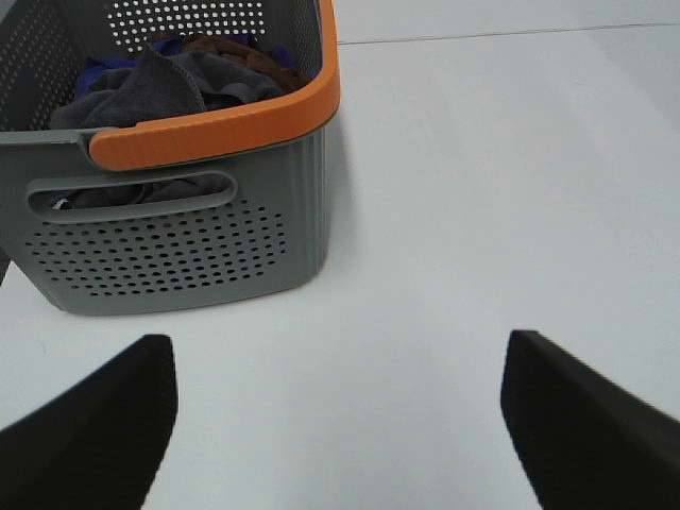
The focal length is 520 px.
In which direction and by how much should the end effector translate sideways to align with the charcoal-grey towel @ (149, 90)? Give it in mm.
Left: 150 millimetres
Lateral offset, tool tip to the perforated grey basket @ (181, 255)? Give it in mm.
Left: 107 millimetres
Looking at this photo, what's the depth of the perforated grey basket @ (181, 255)? Give it in mm.
368 millimetres
After a 840 millimetres push forward along its pointing axis, is the end effector still shy of the charcoal-grey towel @ (149, 90)?
No
